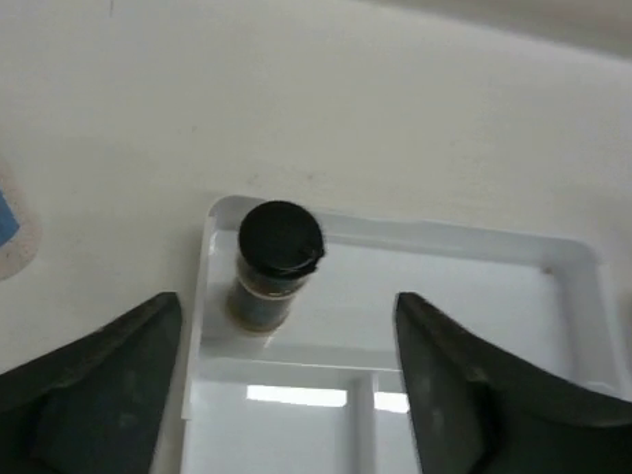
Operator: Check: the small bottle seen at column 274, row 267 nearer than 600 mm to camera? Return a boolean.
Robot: True
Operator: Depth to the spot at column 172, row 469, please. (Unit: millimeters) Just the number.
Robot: 292
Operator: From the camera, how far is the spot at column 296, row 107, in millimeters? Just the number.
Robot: 425
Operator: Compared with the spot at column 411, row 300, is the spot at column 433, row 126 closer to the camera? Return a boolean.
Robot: False
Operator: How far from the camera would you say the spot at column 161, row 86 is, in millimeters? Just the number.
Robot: 404
